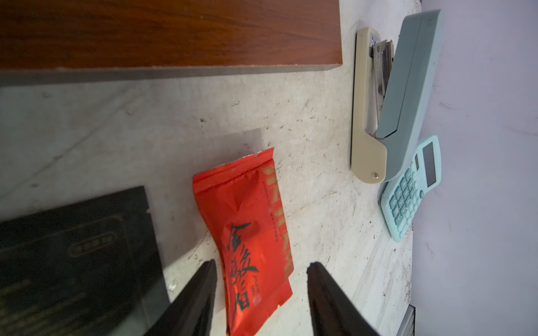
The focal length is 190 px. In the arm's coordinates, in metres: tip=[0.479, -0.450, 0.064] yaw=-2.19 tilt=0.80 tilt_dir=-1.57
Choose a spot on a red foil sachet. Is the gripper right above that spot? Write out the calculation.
Red foil sachet: at (247, 227)
Where the gripper would land: (248, 260)
Error right in the image: about 0.001 m
Error up in the image: about 0.018 m
Image right, in the arm's axes = (cos(yaw), sin(yaw)) = (cos(-2.19), sin(-2.19)) = (-0.580, -0.814)
Image up, in the arm's axes = (-sin(yaw), cos(yaw)) = (0.814, -0.580)
Move = error right * image right + error up * image up = 0.001 * (-0.580, -0.814) + 0.018 * (0.814, -0.580) = (0.014, -0.011) m
Goal = tip + move = (0.479, -0.450) + (0.014, -0.011) = (0.493, -0.461) m
Length of the move = sqrt(0.014^2 + (-0.011)^2) = 0.018 m
Lined up (within 0.02 m)? 0.018 < 0.02, so yes
